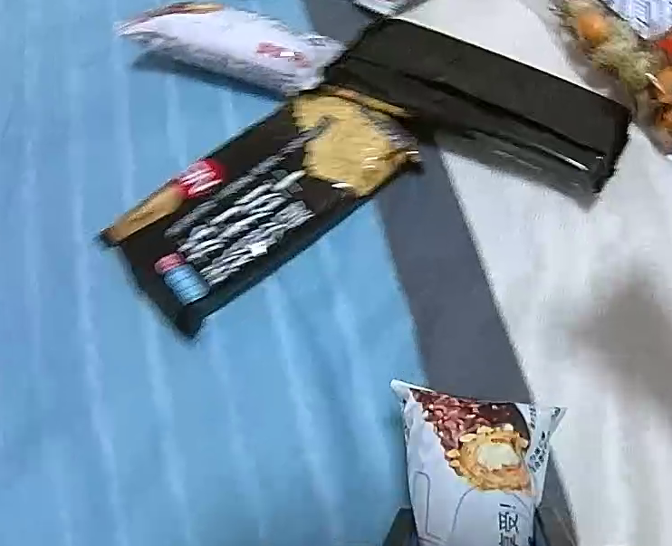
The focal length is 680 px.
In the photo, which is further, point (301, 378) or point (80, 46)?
point (80, 46)

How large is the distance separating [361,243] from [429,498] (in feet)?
0.421

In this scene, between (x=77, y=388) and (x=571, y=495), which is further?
(x=77, y=388)

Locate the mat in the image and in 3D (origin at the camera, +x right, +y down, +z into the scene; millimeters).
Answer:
(99, 370), at (-89, 33, 238)

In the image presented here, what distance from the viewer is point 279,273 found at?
0.813 feet

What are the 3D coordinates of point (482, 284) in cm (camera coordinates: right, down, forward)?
(5.2, 0.4, 23.8)

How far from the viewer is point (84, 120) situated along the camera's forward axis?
0.959 feet

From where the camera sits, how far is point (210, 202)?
248 millimetres

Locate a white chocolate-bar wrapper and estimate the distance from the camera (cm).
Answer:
(476, 497), 13.3 cm

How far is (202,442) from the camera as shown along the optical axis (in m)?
0.222

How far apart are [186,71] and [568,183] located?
177 mm

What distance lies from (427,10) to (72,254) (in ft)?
0.627

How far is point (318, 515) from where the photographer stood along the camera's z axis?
20.7cm

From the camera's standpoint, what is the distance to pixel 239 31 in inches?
10.77

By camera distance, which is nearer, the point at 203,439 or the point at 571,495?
the point at 571,495

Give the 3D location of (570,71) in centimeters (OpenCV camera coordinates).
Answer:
(10.0, -9.2, 27.9)

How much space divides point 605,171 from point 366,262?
98 millimetres

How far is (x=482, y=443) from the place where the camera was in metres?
0.144

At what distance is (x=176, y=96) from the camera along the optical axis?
29.3cm
